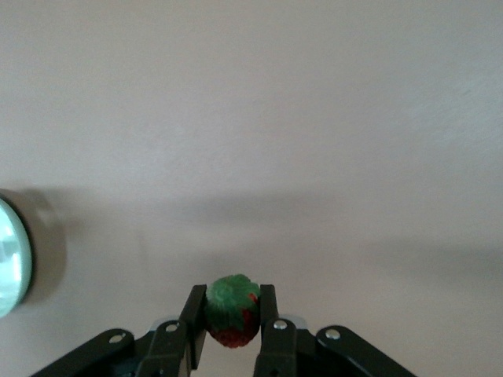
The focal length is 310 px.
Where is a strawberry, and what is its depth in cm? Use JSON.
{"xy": [231, 309], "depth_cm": 13.3}
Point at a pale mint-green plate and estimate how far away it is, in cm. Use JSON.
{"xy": [14, 241], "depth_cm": 38.1}
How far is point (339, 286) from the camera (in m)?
0.295
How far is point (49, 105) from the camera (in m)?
0.404
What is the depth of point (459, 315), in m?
0.263
